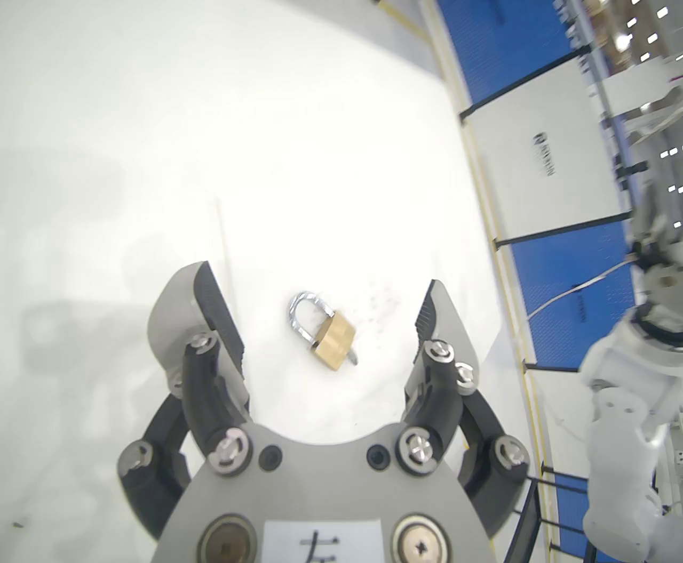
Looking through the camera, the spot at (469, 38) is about 92.0in away.
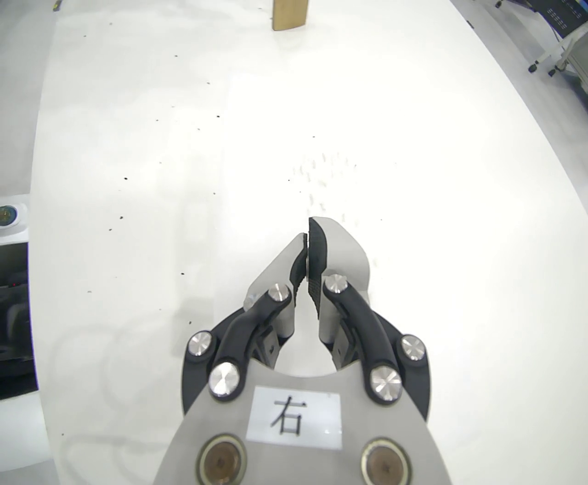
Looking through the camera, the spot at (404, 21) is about 11.8in away.
